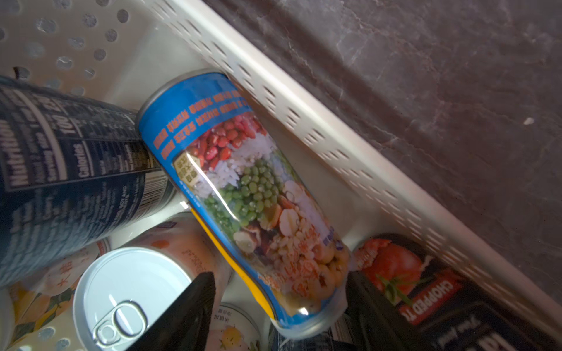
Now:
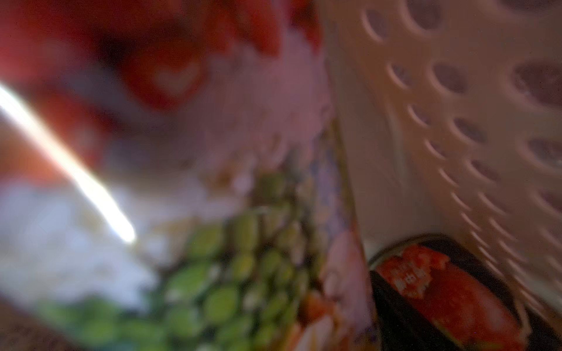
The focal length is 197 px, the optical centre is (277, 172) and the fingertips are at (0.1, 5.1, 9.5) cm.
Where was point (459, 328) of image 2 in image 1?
[388, 273]
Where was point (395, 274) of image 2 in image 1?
[358, 258]
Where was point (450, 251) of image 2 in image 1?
[394, 238]
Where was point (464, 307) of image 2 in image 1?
[393, 262]
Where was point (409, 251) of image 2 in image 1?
[367, 242]
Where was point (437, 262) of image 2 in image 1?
[383, 243]
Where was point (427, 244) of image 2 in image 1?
[380, 237]
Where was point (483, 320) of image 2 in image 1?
[401, 265]
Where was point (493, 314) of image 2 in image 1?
[408, 261]
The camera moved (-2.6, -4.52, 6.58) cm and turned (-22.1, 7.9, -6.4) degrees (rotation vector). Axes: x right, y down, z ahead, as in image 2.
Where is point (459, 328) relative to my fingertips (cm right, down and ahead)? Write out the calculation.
Match in image 1: (388, 273)
Lens distortion: small
With the camera's turn undone = (388, 273) rotated by (22.1, -7.9, 6.4) degrees = (339, 195)
Parallax in y = 195 - 328 = -133 px
Pixels from centre = 195 - 172 = 23 px
Depth = (focal length × move down - pixels from centre × move ahead) / parallax = (197 × (-4.52) - 23 × 6.58) / (-133) = (-890.44 - 151.34) / (-133) = -1041.78 / (-133) = 7.8 cm
Right of the camera ≈ 7.2 cm
Down from the camera ≈ 5.8 cm
Offset = (right, down, depth) - fingertips = (7.2, 5.8, 7.8) - (0.1, 5.1, 9.5) = (7.1, 0.7, -1.7) cm
Between the fingers? no
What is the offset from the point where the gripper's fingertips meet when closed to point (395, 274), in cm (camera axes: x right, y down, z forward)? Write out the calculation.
Match in image 1: (358, 258)
Lens distortion: small
With the camera's turn undone = (358, 258) rotated by (22.1, -7.9, 6.4) degrees = (317, 181)
Parallax in y = 181 - 274 = -93 px
Pixels from centre = 181 - 172 = 9 px
Depth = (focal length × move down - pixels from centre × move ahead) / parallax = (197 × (-4.52) - 9 × 6.58) / (-93) = (-890.44 - 59.22) / (-93) = -949.66 / (-93) = 10.2 cm
Right of the camera ≈ 6.1 cm
Down from the camera ≈ 4.9 cm
Offset = (right, down, depth) - fingertips = (6.1, 4.9, 10.2) - (0.1, 5.1, 9.5) = (6.0, -0.2, 0.7) cm
Between the fingers? no
